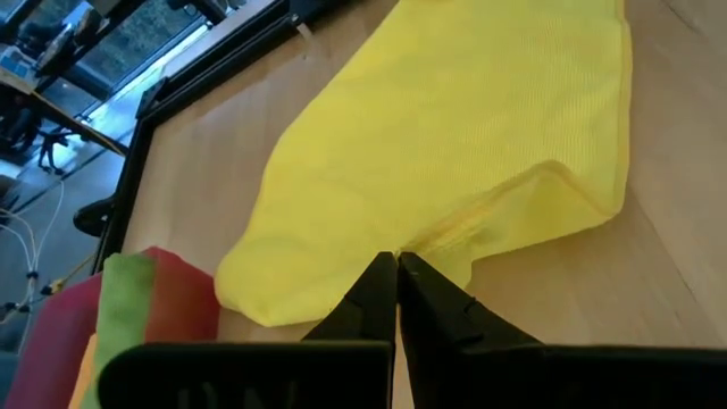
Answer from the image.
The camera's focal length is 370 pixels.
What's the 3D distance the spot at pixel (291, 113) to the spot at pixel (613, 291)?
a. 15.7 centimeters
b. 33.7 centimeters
b
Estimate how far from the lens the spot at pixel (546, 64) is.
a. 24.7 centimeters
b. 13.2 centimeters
a
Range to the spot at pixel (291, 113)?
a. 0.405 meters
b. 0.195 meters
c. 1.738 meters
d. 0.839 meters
a
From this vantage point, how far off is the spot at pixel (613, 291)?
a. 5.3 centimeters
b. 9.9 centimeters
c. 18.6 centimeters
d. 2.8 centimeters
c
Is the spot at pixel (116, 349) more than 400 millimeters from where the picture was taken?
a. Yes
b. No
b
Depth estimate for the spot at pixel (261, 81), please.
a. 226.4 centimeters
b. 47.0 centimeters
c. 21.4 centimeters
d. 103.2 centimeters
b
